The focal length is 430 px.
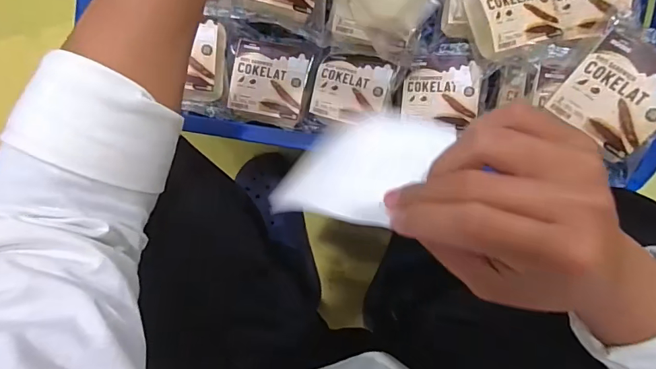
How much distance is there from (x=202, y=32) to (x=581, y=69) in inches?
15.80

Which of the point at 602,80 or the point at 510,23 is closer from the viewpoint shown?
the point at 602,80

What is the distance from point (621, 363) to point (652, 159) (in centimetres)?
26.2

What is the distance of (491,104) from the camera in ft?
1.768

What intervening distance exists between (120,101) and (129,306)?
115 millimetres

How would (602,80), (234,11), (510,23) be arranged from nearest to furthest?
(602,80), (510,23), (234,11)

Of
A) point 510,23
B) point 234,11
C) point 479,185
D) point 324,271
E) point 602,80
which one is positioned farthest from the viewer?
point 324,271

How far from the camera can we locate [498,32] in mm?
466

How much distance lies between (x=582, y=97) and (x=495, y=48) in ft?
0.349

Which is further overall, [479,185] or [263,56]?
[263,56]

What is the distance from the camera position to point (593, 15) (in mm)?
476

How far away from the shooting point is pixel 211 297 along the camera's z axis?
398 millimetres

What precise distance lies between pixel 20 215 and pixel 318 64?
1.279 feet

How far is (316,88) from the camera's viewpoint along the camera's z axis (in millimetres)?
544

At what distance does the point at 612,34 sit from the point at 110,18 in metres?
0.422

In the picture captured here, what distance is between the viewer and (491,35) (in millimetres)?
467

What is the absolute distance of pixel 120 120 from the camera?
0.245 metres

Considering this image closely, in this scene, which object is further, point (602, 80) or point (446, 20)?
point (446, 20)

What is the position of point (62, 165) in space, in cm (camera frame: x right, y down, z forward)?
(-14.6, -1.0, 23.6)

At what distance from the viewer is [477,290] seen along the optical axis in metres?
0.217

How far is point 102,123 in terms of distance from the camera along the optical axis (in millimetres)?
241

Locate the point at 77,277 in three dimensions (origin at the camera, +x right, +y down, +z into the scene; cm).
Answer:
(-12.8, 4.8, 21.8)

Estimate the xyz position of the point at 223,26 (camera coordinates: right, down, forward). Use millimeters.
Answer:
(-128, -193, 528)
